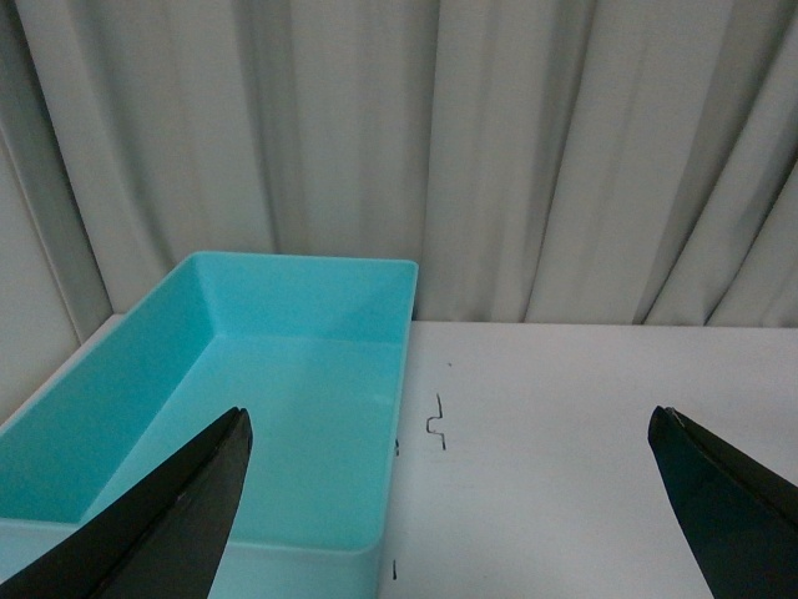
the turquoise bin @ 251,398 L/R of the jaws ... Left
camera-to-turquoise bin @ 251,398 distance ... 47.4 cm
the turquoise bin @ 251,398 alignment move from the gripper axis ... Left by 14.9 cm, down by 24.3 cm
